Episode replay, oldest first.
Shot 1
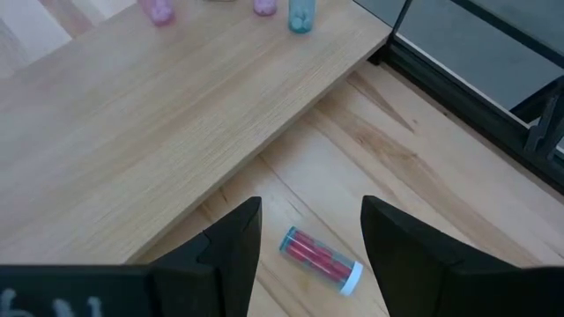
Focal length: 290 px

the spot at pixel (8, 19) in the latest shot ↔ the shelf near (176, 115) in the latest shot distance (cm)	28
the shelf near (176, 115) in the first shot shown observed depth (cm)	23
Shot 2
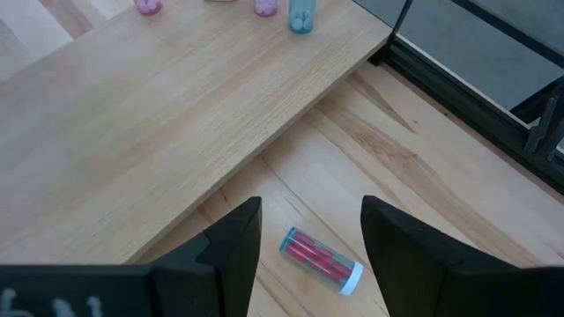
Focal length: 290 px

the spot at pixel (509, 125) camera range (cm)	27
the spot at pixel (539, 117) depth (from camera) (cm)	29
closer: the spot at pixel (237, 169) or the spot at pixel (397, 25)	spot at pixel (237, 169)
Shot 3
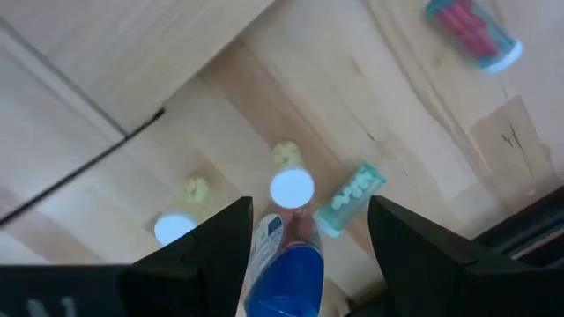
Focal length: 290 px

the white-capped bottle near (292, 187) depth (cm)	17
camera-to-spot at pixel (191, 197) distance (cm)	24
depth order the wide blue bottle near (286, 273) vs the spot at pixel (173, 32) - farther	wide blue bottle near (286, 273)
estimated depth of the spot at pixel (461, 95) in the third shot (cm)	22
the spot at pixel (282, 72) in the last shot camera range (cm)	20
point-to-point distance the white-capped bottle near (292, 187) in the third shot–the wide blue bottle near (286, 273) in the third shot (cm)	5
